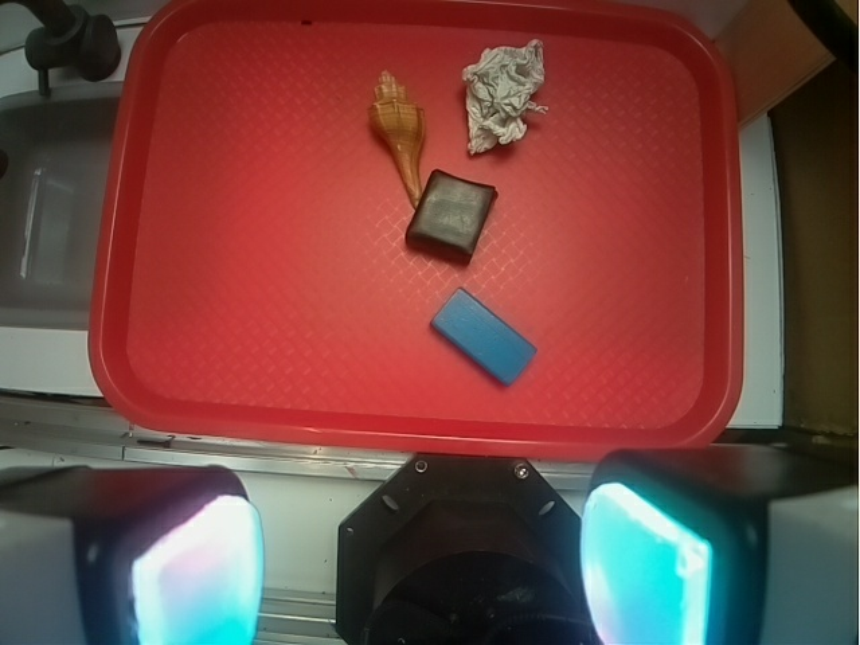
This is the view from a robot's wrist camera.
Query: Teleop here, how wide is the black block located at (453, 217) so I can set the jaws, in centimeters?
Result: 3.9 cm
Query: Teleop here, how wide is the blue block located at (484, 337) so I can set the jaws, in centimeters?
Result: 2.9 cm
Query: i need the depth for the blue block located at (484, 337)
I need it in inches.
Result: 10.5 in or so.
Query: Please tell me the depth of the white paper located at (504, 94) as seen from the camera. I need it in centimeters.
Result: Roughly 26.4 cm.
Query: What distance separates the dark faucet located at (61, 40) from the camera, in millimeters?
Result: I'd say 270 mm.
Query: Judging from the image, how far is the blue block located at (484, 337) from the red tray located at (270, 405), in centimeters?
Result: It comes to 14.0 cm.
